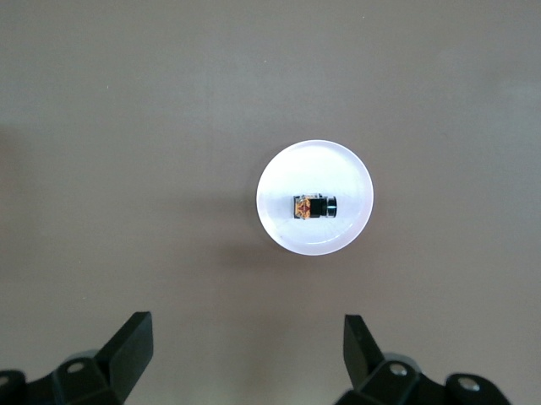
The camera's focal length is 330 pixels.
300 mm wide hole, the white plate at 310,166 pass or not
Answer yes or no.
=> Yes
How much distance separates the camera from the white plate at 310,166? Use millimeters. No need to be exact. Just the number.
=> 521
